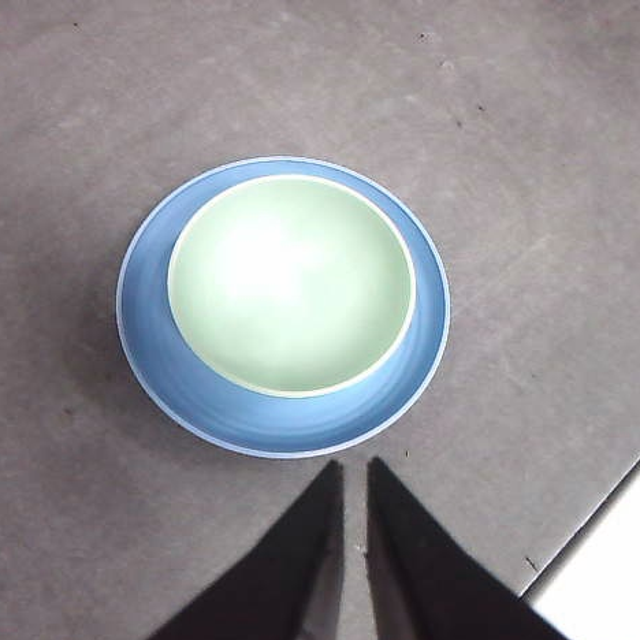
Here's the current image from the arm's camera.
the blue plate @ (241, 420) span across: 0.20 meters
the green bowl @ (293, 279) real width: 0.14 meters
